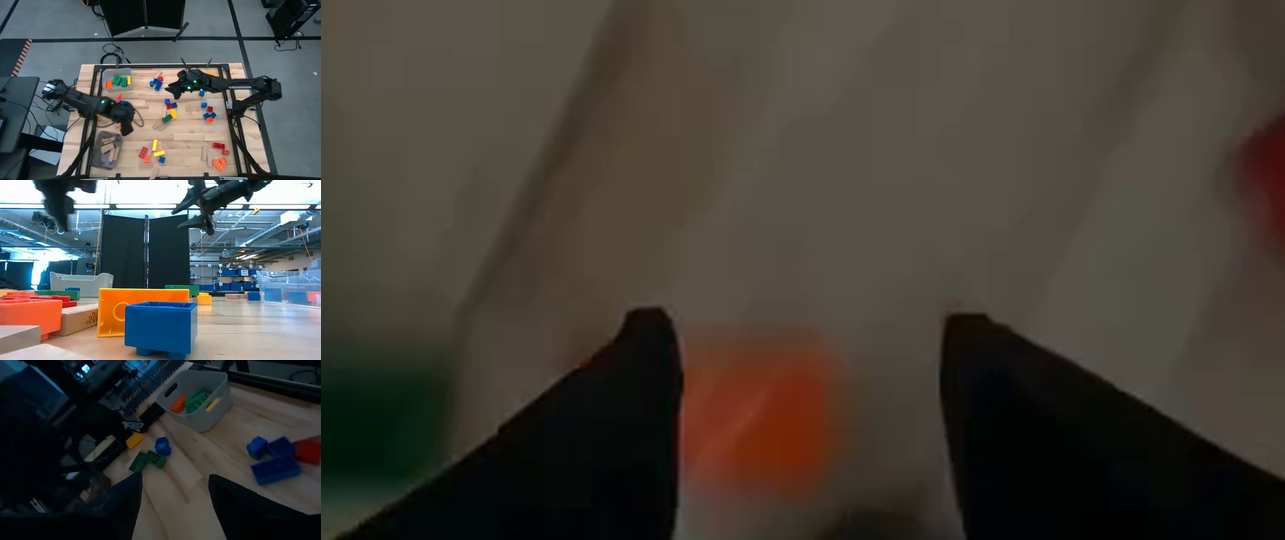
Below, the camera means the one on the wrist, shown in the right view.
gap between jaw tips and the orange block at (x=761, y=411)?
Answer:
Roughly 0.13 metres
